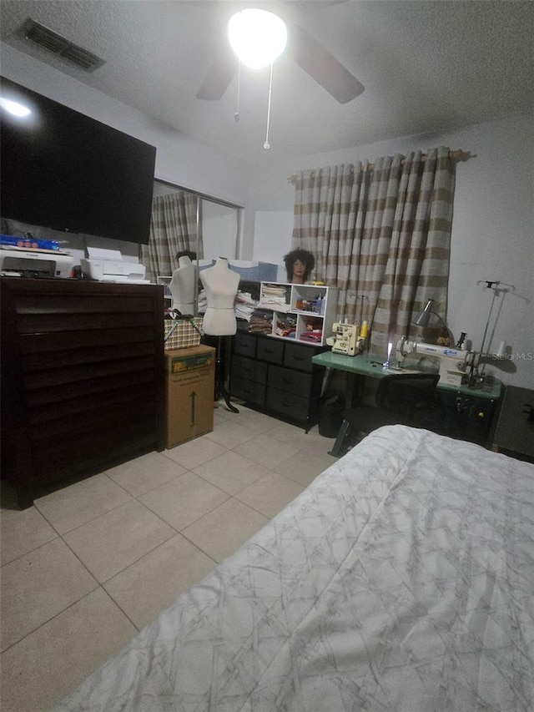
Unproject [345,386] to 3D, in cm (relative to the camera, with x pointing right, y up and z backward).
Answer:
(81, -32, -315)

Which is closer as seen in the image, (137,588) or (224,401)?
(137,588)

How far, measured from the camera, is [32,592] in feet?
4.17

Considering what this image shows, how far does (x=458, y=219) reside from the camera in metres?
2.49

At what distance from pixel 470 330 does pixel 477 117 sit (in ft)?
5.18

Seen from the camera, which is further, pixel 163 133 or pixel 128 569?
pixel 163 133

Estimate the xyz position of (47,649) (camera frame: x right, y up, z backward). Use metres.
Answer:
(-0.79, -1.05, -1.09)

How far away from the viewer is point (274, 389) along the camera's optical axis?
304 cm

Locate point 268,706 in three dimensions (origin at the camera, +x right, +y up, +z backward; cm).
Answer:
(0, -53, -47)

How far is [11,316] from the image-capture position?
60.6 inches

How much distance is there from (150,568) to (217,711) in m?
1.17

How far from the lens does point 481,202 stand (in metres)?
2.38

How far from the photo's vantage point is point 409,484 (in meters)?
1.04

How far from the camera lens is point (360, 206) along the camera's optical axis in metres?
2.78

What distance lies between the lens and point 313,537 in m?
0.79

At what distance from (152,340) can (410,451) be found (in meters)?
1.75

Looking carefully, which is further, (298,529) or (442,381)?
(442,381)

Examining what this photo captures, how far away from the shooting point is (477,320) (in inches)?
98.0

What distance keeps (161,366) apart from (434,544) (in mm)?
1933

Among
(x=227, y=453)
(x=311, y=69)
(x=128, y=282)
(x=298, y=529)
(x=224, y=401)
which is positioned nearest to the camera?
(x=298, y=529)

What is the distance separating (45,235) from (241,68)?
1.66 meters

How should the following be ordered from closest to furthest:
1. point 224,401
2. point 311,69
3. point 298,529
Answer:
point 298,529 < point 311,69 < point 224,401

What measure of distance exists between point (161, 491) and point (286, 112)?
289cm
